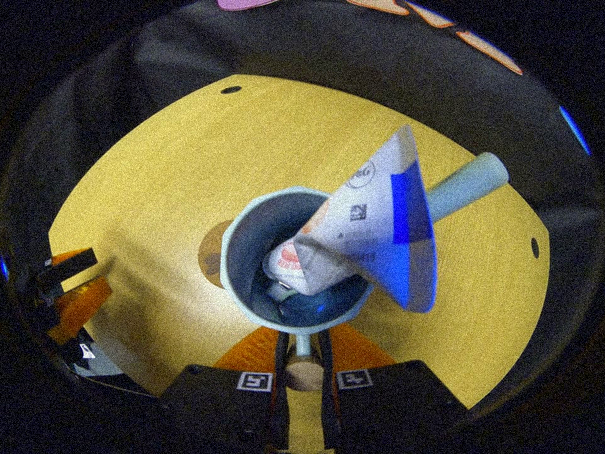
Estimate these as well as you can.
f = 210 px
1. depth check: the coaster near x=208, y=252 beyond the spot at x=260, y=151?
No.
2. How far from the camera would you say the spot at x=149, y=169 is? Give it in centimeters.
23.9 centimeters.
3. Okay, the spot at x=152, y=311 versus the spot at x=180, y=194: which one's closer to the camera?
The spot at x=152, y=311.
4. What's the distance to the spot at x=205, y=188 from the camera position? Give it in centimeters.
22.4 centimeters.
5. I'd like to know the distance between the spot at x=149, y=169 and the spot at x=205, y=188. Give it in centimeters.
13.0 centimeters.
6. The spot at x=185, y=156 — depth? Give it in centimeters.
24.7 centimeters.
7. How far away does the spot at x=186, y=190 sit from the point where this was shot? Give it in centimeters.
22.3 centimeters.
